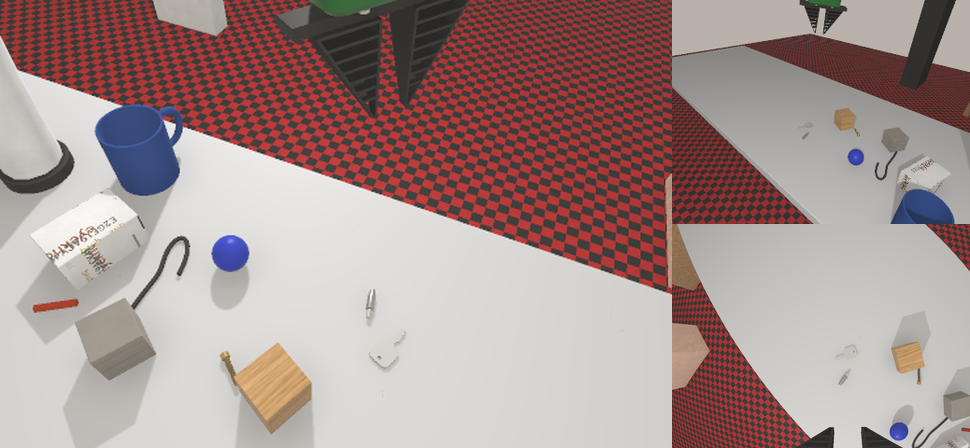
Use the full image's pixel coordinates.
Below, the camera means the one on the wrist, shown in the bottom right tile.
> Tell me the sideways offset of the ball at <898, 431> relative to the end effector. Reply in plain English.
Lining my fingers up with the ball at <898, 431> takes a sideways move of 11.0 cm to the right.
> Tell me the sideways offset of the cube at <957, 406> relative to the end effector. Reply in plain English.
Lining my fingers up with the cube at <957, 406> takes a sideways move of 23.5 cm to the right.
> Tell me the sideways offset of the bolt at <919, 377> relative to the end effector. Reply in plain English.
Lining my fingers up with the bolt at <919, 377> takes a sideways move of 15.9 cm to the right.
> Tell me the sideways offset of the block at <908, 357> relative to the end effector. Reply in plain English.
Lining my fingers up with the block at <908, 357> takes a sideways move of 11.9 cm to the right.
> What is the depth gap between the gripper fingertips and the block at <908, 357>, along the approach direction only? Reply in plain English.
The along-axis distance from the fingertips to the block at <908, 357> works out to 24.3 cm.
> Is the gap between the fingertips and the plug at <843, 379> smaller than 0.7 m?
yes
